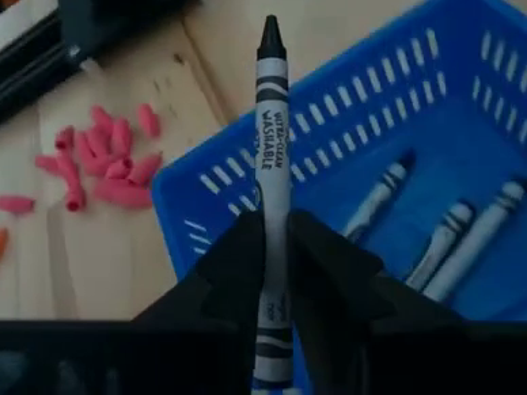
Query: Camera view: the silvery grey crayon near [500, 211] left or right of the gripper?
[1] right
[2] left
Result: 1
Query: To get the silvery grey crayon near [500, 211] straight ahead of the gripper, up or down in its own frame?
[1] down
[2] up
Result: 1
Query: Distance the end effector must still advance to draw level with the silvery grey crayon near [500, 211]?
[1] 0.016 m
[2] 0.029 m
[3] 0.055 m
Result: 3
